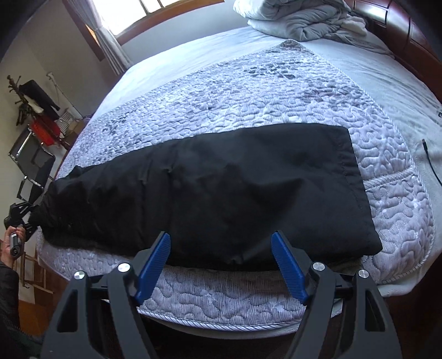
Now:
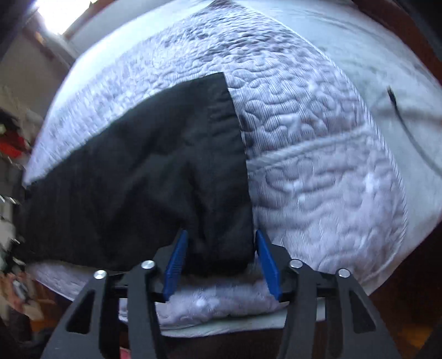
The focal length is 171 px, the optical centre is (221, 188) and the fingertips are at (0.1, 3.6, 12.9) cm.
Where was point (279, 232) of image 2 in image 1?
[377, 229]
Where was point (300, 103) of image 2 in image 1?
[379, 150]
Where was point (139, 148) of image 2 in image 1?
[288, 158]
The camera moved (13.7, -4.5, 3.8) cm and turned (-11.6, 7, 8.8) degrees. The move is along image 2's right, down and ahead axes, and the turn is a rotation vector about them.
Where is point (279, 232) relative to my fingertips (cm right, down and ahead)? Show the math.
Same point in image 1: (377, 229)
Lens distortion: too large to triangulate
Estimated depth ≈ 13.5 cm
Right of the camera ≈ 5.0 cm
Down from the camera ≈ 3.8 cm
From the fingertips = (right, down, depth) − fingertips = (5.0, 3.8, 13.5) − (0.1, 3.6, 12.9) = (4.9, 0.2, 0.6) cm
Would the fingertips close on that exact spot? maybe
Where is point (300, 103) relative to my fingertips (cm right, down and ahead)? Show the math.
Same point in image 1: (379, 150)
Lens distortion: too large to triangulate
Estimated depth ≈ 15.8 cm
Right of the camera ≈ 8.8 cm
Down from the camera ≈ -9.4 cm
From the fingertips = (right, down, depth) − fingertips = (8.8, -9.4, 15.8) − (0.1, 3.6, 12.9) = (8.7, -13.0, 2.9) cm
Would the fingertips close on that exact spot? no
